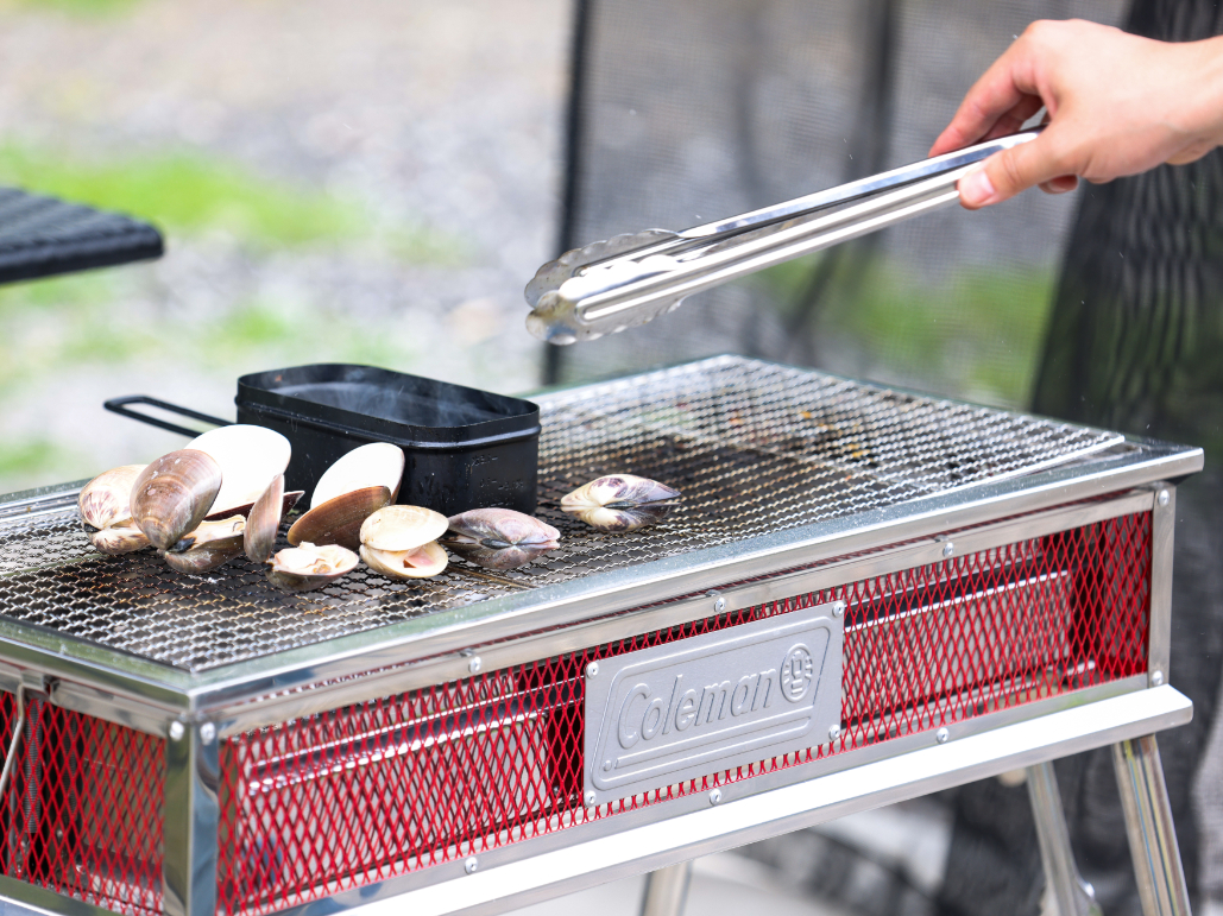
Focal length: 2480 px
[request] what is distance of the coleman logo plate near (712,701) to the camera
Measure in m. Tell me briefly.
[reply] 1.29m or so.
